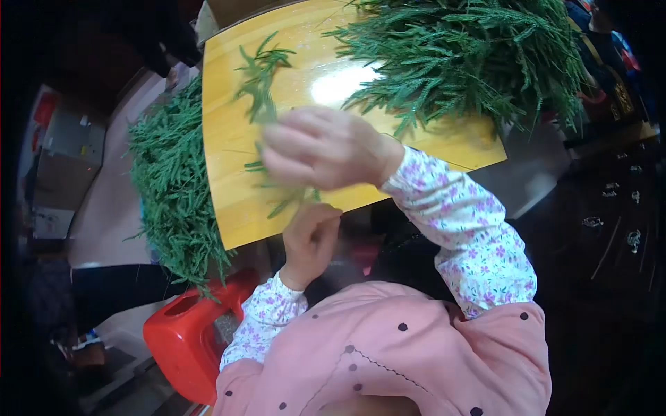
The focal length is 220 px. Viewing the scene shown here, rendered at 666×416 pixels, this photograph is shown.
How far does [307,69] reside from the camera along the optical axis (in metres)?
0.35

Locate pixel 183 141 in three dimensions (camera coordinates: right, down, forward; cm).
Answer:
(-44.5, -19.6, 44.9)

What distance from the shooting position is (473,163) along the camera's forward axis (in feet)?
1.15

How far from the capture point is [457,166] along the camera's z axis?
1.153ft

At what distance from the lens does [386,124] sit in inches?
14.08

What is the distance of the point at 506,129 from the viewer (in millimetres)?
814

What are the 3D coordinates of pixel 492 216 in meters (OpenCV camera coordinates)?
(0.183, 0.006, 0.217)

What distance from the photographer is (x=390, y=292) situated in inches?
13.11

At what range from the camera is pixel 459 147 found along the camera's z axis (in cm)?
35.1

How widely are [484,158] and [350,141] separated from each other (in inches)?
13.05

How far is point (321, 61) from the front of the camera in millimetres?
354

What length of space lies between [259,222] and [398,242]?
0.899 feet

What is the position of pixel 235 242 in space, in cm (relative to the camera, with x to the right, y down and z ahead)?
(-19.4, 5.5, 34.9)

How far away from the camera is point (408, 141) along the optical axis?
1.159ft
